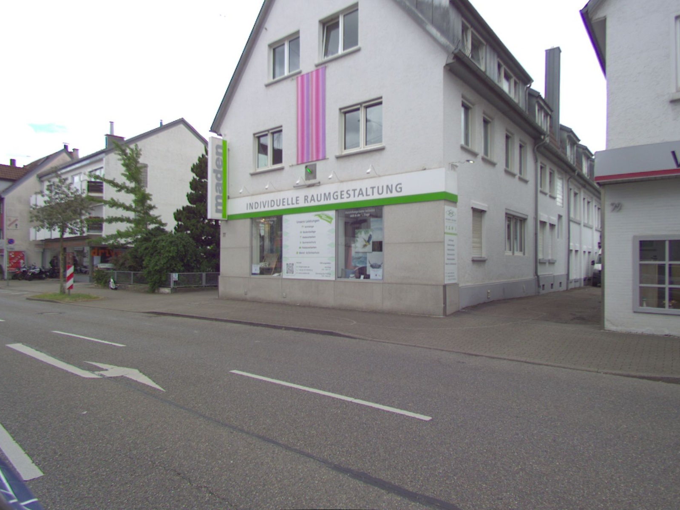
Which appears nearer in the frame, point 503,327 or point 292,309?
point 503,327

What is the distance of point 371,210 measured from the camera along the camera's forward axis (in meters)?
13.7

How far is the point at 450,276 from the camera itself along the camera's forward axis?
11.3 metres

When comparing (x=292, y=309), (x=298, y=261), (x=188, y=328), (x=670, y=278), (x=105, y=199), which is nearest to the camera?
(x=670, y=278)

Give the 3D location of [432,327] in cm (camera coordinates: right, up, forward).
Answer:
(211, -162, 975)

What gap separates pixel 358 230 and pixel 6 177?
4210 centimetres

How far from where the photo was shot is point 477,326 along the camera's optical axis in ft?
31.7

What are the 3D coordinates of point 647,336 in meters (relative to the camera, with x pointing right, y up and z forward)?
(5.84, -1.50, 8.20)

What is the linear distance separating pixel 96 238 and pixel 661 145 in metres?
33.5

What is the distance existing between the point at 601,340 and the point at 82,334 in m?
10.5

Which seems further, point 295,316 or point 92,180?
point 92,180

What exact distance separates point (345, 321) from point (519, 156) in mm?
10308

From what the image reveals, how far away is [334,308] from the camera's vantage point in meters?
13.1

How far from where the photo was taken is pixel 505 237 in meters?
15.0

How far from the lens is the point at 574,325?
373 inches

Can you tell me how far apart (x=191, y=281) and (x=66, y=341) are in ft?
43.0

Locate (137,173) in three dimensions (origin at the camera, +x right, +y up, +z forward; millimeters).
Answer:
(-13012, 5103, 26972)

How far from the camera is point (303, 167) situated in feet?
46.9

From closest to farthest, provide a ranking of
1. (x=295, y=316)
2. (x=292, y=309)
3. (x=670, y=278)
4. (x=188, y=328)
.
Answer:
(x=670, y=278)
(x=188, y=328)
(x=295, y=316)
(x=292, y=309)

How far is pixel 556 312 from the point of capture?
451 inches

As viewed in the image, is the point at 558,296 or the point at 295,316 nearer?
the point at 295,316

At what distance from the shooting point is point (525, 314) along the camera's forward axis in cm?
1105

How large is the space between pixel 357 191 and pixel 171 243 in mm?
11612
